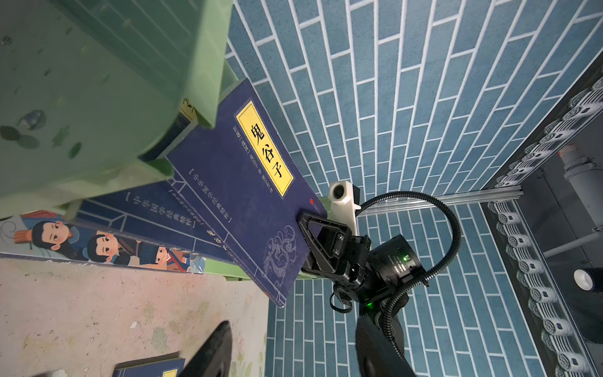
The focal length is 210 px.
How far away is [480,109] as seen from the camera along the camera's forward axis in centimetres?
47.4

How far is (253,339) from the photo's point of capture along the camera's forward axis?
72.9 centimetres

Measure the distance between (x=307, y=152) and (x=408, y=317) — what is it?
0.63 meters

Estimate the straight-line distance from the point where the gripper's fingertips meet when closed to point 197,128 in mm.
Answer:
119

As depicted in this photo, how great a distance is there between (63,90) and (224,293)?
1.963 feet

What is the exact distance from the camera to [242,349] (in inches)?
26.08

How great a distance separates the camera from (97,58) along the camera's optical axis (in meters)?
0.09

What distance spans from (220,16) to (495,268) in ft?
3.19

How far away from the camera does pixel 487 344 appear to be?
0.64 meters

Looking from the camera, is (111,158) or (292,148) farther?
(292,148)

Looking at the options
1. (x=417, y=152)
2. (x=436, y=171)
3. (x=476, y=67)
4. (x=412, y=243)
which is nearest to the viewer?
(x=476, y=67)

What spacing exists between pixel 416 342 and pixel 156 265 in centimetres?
80.7

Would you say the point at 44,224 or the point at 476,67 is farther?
the point at 476,67

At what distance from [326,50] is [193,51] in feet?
1.30

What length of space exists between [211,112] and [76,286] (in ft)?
1.31

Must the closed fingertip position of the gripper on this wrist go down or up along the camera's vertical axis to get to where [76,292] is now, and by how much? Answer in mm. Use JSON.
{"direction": "down", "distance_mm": 65}

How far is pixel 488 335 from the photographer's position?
64.6 centimetres

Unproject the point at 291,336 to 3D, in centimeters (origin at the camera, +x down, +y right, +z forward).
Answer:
(48.2, -0.7, 84.3)

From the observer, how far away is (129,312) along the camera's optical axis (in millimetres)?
368

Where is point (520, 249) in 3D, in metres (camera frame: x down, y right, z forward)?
(0.131, 0.753, 0.699)

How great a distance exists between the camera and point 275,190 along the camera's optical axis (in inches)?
8.25

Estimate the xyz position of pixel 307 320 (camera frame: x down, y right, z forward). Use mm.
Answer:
(424, 58, 842)

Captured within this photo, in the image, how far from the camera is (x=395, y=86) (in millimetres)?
435

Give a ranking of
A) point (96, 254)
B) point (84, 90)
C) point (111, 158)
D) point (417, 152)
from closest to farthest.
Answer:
point (111, 158) → point (84, 90) → point (96, 254) → point (417, 152)

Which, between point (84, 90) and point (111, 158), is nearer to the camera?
point (111, 158)

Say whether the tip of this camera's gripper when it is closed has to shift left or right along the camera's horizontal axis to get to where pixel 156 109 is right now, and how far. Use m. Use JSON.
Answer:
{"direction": "left", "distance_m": 0.038}

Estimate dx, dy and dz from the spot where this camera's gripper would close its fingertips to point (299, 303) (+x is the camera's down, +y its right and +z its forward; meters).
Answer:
(0.325, 0.026, 0.785)
